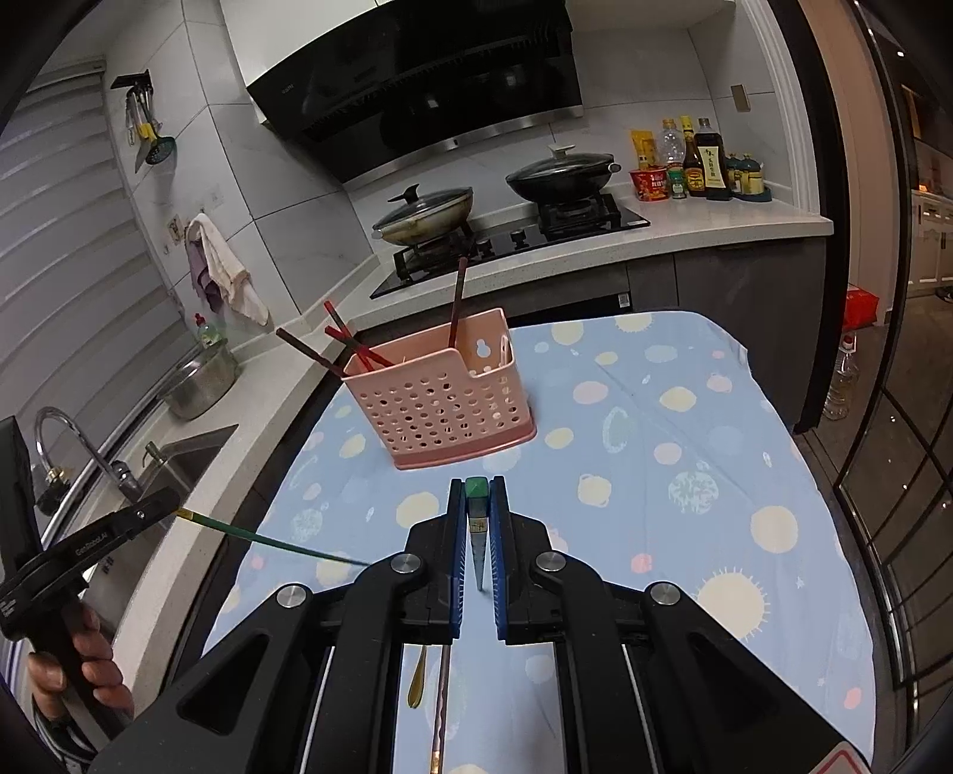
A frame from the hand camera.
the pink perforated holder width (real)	18 centimeters.
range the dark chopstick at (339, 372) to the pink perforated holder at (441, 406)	12 centimeters.
